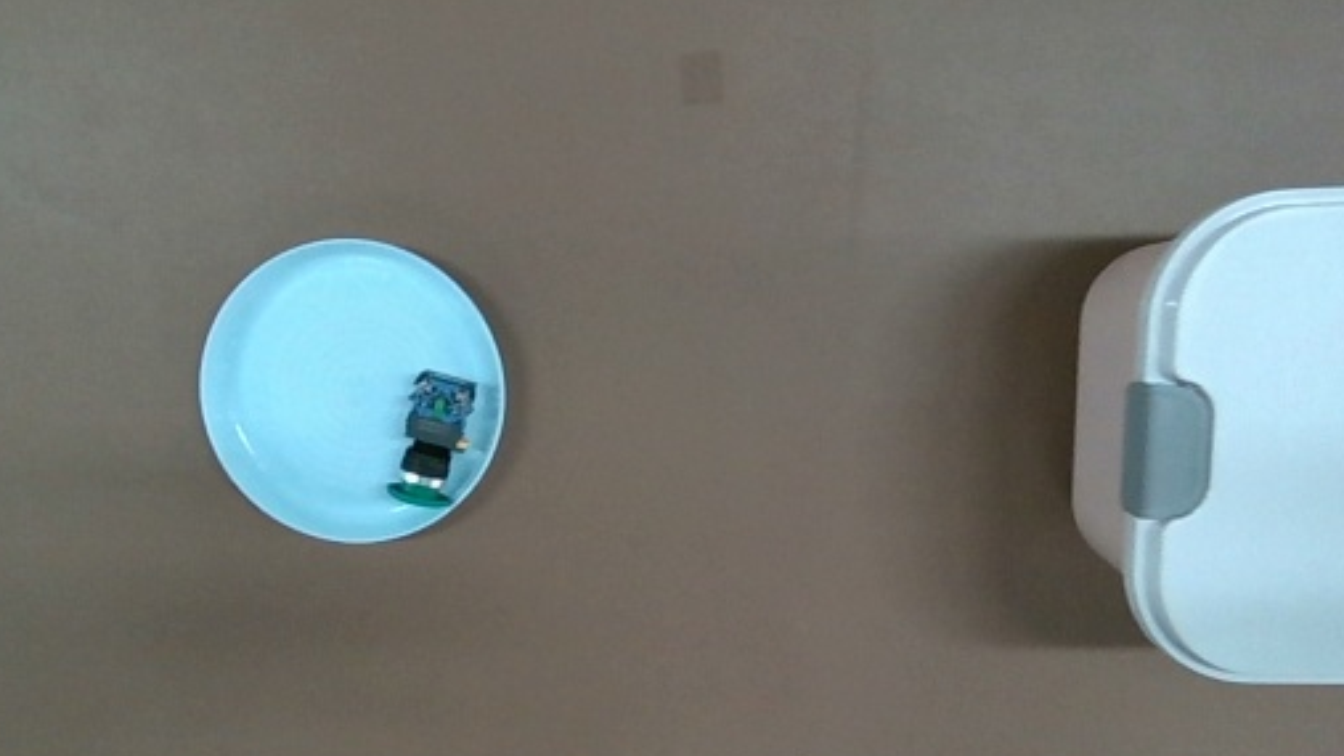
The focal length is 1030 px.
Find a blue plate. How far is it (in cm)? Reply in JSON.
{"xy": [324, 335], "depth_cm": 62.8}
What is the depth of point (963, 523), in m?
0.639
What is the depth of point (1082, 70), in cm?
59.9
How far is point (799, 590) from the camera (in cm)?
64.8
